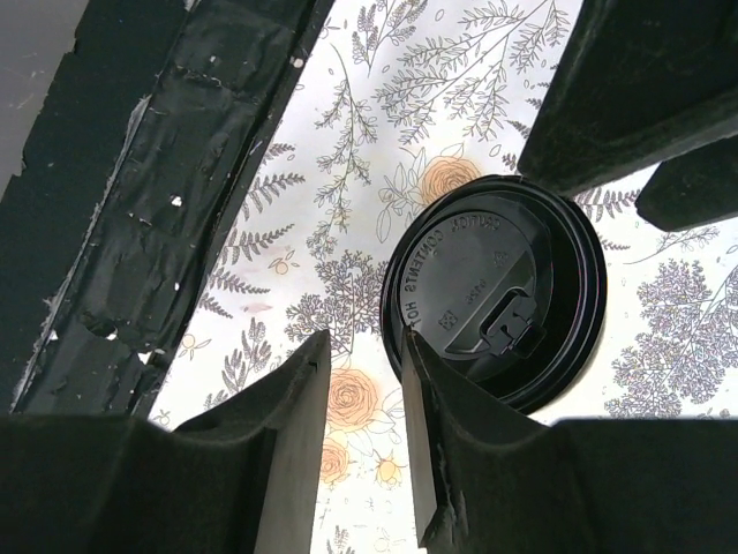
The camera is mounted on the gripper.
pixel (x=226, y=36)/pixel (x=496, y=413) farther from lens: Pixel (x=226, y=36).
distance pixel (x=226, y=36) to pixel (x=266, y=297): 16.2 centimetres.
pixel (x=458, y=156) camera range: 28.2 centimetres.
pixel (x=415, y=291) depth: 16.5 centimetres.
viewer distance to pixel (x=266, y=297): 28.0 centimetres.
